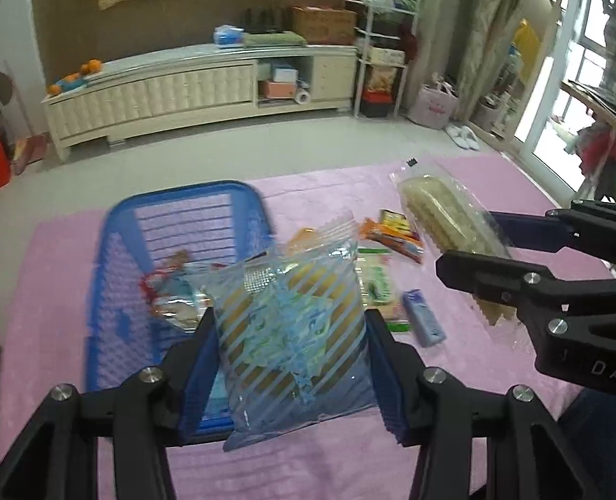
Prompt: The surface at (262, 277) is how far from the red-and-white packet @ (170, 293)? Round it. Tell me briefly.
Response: The distance from the red-and-white packet @ (170, 293) to the surface at (262, 277) is 26 cm.

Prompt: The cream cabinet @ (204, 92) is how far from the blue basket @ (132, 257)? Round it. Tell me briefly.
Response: The distance from the blue basket @ (132, 257) to the cream cabinet @ (204, 92) is 130 cm.

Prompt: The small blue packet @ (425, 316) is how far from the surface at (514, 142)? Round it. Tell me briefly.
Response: The distance from the surface at (514, 142) to the small blue packet @ (425, 316) is 188 cm.

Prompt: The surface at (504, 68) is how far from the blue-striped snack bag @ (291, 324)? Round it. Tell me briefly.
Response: The distance from the blue-striped snack bag @ (291, 324) to the surface at (504, 68) is 276 cm.

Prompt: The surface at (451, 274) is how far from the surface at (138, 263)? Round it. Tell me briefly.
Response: The distance from the surface at (138, 263) to the surface at (451, 274) is 33 cm.

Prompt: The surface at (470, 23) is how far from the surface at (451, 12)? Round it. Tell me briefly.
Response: The distance from the surface at (451, 12) to the surface at (470, 23) is 18 cm.

